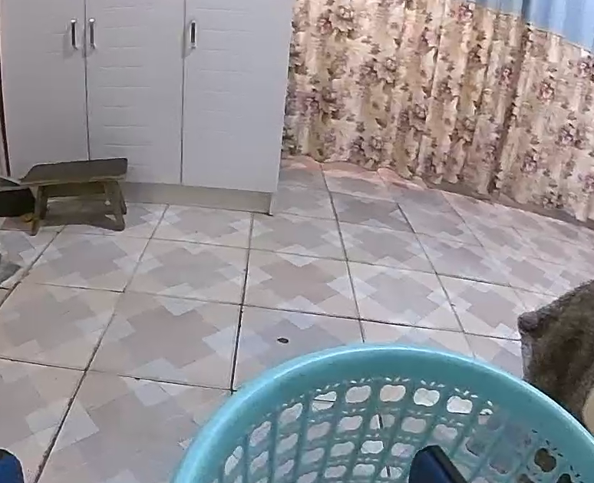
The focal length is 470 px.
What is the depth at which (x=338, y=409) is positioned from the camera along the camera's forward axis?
0.891 feet

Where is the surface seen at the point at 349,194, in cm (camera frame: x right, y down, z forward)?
(22.3, -19.9, 199.7)

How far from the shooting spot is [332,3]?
1.918 meters

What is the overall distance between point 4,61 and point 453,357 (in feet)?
5.503

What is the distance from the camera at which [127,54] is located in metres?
1.391

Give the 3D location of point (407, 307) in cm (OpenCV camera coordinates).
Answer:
(31.2, 17.5, 129.8)

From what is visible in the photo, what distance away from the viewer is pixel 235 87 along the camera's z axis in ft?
4.887

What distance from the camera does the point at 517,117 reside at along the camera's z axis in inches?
84.17

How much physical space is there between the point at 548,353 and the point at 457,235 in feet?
4.742

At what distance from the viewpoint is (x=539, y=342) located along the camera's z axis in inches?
19.40

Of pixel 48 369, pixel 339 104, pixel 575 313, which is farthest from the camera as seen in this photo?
pixel 339 104

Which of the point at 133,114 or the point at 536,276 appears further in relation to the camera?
the point at 536,276

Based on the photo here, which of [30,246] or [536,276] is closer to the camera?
[30,246]

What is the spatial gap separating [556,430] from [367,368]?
127 millimetres

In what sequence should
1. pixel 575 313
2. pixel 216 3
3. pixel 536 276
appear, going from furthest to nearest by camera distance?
pixel 536 276, pixel 216 3, pixel 575 313

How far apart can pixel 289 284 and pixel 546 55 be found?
179.1cm

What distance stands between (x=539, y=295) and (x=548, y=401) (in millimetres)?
1475

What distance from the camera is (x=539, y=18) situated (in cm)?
190.1

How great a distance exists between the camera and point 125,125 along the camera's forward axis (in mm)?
1503

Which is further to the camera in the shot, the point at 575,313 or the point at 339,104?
the point at 339,104

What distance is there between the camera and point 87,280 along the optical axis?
116.7cm

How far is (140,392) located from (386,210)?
133.0cm

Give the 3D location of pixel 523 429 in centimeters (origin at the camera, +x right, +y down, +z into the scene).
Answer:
(14.7, 10.8, 25.6)
